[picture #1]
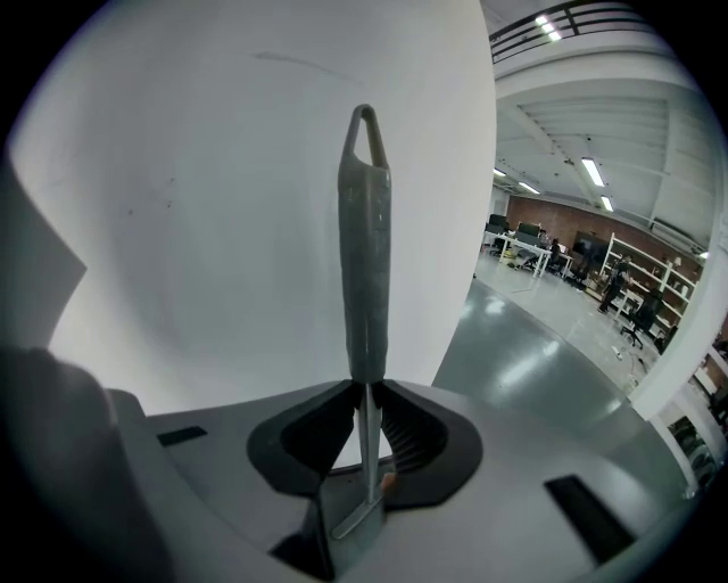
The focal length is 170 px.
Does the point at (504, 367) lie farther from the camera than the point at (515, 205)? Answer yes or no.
no
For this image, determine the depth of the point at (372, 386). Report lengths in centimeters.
10.3 centimeters
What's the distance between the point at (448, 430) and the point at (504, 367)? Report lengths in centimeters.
127.8 centimeters
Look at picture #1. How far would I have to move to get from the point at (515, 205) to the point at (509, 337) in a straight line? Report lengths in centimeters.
601.3 centimeters
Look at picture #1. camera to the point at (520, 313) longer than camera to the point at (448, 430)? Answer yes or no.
yes
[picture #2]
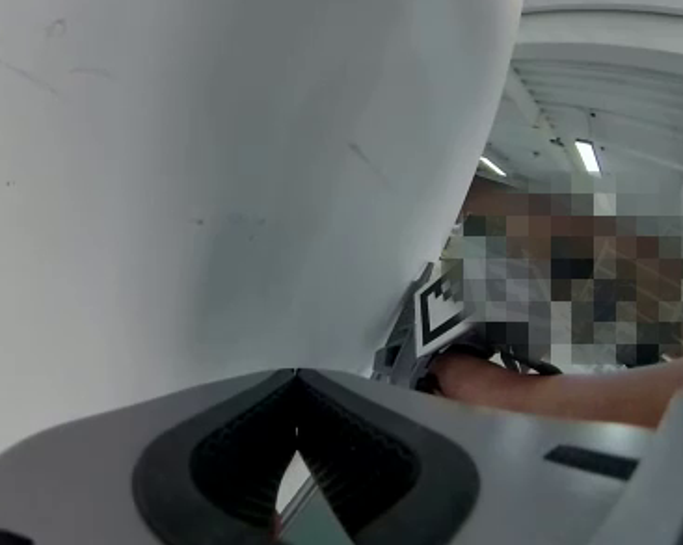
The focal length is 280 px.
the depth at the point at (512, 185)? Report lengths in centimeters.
632.3 centimeters
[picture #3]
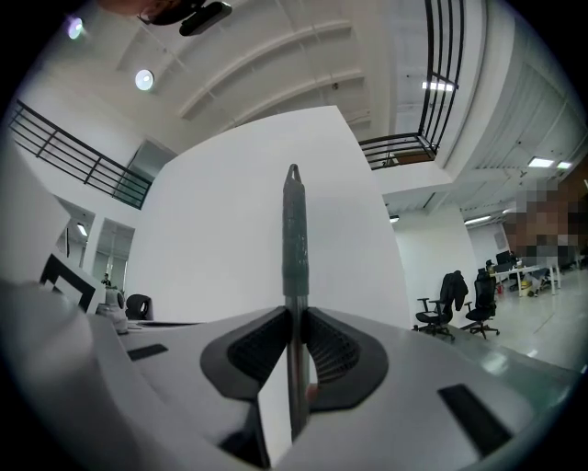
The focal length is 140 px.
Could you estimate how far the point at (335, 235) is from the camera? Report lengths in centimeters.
33.7 centimeters
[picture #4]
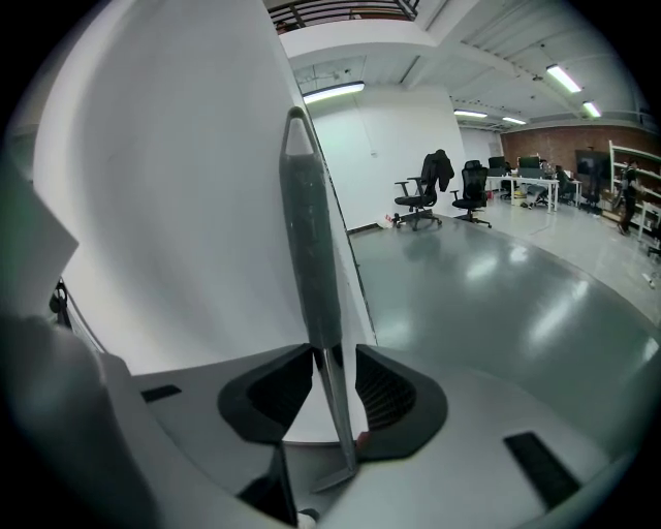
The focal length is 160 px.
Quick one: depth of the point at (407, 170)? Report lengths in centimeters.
239.1 centimeters
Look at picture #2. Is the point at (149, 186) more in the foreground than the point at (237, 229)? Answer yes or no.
yes
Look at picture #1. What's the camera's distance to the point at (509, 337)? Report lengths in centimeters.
114.9 centimeters
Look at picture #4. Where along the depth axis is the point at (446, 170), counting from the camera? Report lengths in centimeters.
175.8 centimeters
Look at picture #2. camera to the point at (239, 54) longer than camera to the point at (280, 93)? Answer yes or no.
no
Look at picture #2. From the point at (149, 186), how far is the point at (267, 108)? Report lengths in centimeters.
9.0 centimeters
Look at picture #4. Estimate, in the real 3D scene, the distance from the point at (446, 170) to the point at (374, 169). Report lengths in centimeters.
118.8 centimeters
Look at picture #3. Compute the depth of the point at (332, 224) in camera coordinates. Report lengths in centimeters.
34.9 centimeters
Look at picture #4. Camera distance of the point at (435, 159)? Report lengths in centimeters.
174.6 centimeters
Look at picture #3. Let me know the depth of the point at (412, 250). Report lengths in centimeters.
244.5 centimeters
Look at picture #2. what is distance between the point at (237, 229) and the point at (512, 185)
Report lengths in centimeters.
777.2 centimeters
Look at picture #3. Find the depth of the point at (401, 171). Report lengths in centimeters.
170.8 centimeters
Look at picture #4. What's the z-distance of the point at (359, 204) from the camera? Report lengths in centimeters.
267.6 centimeters
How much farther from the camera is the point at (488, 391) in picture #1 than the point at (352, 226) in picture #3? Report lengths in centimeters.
44.7 centimeters
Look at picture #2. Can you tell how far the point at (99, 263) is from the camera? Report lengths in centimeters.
14.0 centimeters
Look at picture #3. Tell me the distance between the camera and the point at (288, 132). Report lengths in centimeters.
55.6 centimeters
